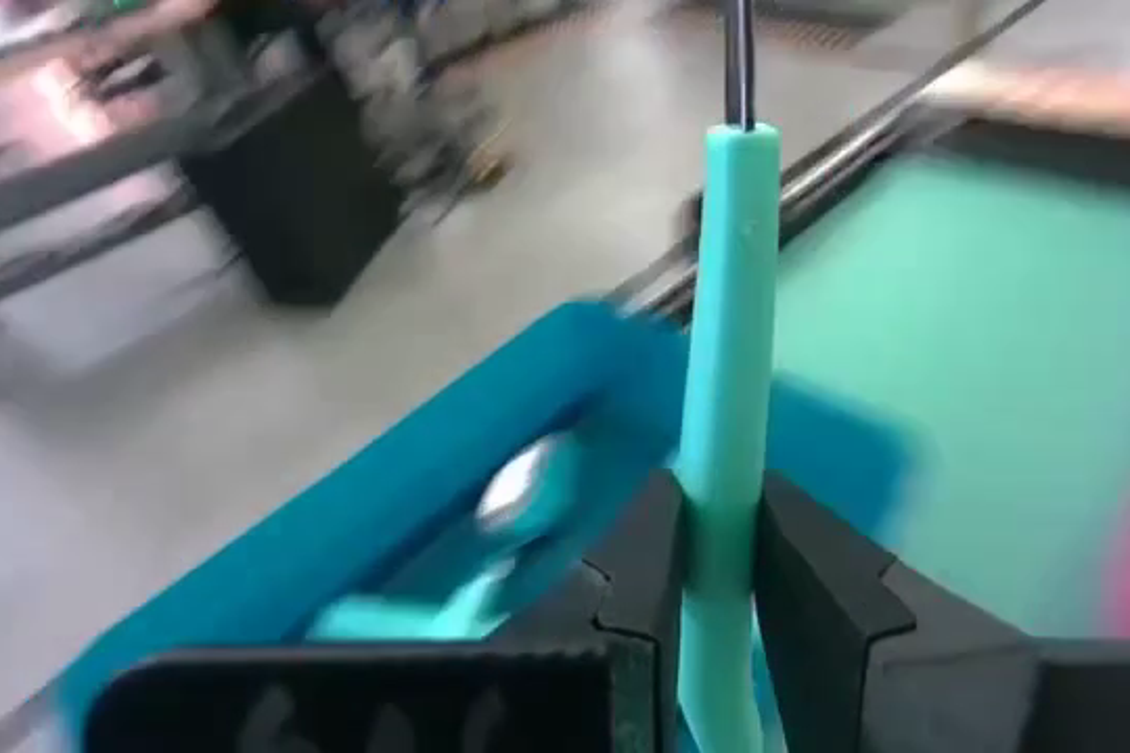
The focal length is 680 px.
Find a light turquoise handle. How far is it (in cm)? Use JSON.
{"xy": [720, 457], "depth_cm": 9.0}
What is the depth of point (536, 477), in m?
0.318
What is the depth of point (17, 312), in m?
2.658
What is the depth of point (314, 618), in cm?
29.3
